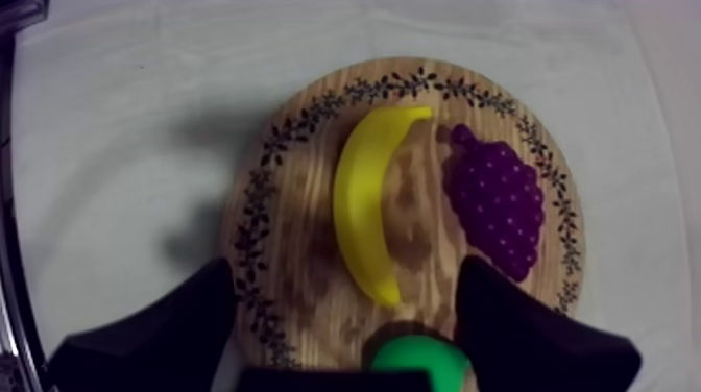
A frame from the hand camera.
Input: What is the true 3D distance from the wooden board seen at column 283, row 177 to the banana seen at column 365, row 203 in m? Return JSON.
Output: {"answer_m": 0.060}
Input: What is the distance between the camera and the banana seen at column 365, row 203 in m? Return JSON.
Output: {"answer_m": 0.264}
Input: hey which is further back, the spot at column 676, row 235 or the wooden board seen at column 283, row 177
Return JSON.
Output: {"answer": "spot at column 676, row 235"}
Input: Depth estimate for the spot at column 380, row 333, please. Use m. Return JSON.
Output: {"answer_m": 0.284}
Input: From where this photo was taken, how far away is the spot at column 275, row 82 in m? Return JSON.
Output: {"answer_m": 0.285}
Input: Find the distance between the spot at column 284, row 131 and the spot at column 275, row 82. Use m. Return JSON.
Output: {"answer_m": 0.040}
Input: Measure the spot at column 676, row 235 to the spot at column 341, row 263, straight line. Use m. Return JSON.
Output: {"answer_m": 0.417}
Input: What is the depth value of the spot at column 290, row 362 in m? Return JSON.
Output: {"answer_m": 0.262}
